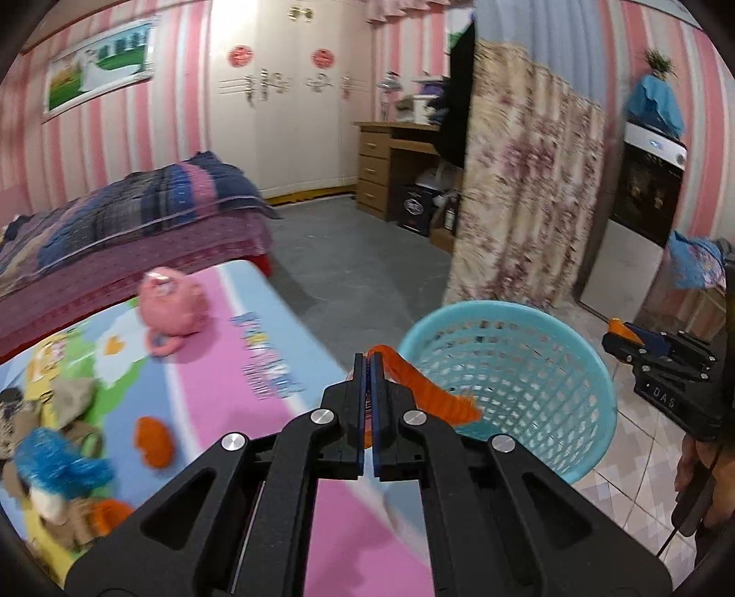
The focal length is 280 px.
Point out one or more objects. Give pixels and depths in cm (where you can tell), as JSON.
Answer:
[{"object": "colourful cartoon cloth", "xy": [257, 368], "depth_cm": 25.9}, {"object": "orange snack wrapper", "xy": [425, 391], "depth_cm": 15.1}, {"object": "blue fluffy ball", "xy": [60, 464]}, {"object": "pink mug", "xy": [170, 308], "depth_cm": 25.4}, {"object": "basket", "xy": [593, 368], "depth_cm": 24.5}]

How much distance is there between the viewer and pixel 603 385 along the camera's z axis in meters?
0.220

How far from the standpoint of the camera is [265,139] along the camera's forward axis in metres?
2.009

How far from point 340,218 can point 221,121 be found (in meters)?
1.273

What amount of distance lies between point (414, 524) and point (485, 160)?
699 mm

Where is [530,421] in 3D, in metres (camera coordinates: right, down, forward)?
(0.242, 0.192, 0.338)

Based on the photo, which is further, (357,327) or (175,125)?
(175,125)

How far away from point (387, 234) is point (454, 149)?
77.4 centimetres

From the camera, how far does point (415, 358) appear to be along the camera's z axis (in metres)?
0.291

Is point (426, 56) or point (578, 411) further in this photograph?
point (426, 56)

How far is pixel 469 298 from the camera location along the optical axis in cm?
78.2

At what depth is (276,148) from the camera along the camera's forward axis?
2.110 meters

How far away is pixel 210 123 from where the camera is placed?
5.480 ft

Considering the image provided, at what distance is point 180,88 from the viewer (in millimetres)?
1701

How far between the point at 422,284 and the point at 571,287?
0.735 m

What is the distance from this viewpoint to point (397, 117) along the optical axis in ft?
6.492

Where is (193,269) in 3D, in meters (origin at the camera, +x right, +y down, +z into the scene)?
(-0.645, -0.086, 0.913)

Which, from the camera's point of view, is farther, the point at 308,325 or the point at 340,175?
the point at 340,175
